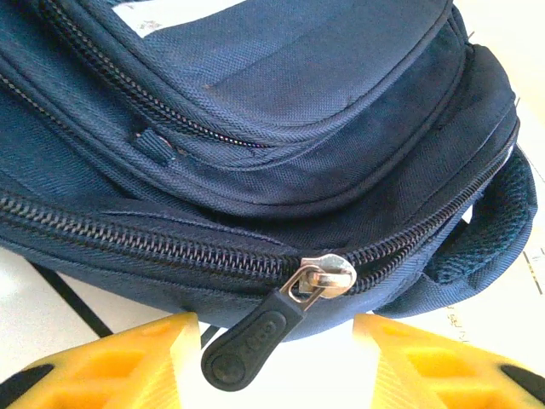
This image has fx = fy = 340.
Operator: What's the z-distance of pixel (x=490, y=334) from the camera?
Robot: roughly 222 mm
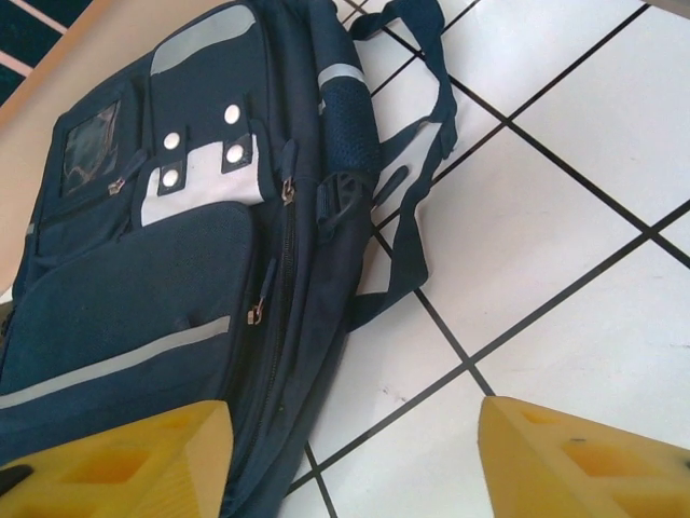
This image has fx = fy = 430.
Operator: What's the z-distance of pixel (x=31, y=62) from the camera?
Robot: roughly 407 mm
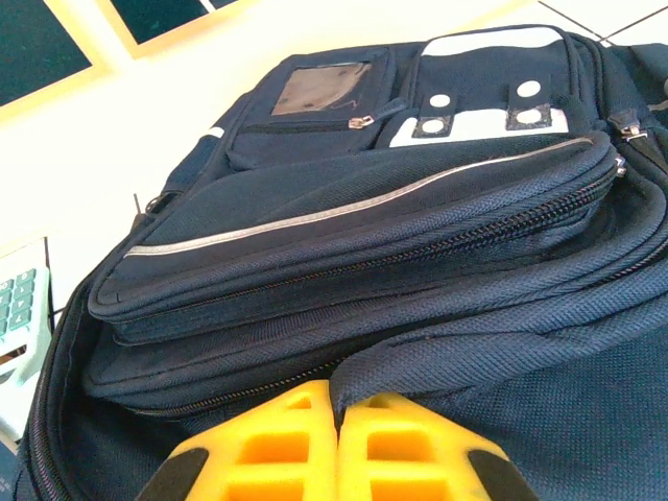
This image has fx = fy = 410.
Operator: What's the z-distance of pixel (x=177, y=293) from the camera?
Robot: roughly 133 mm
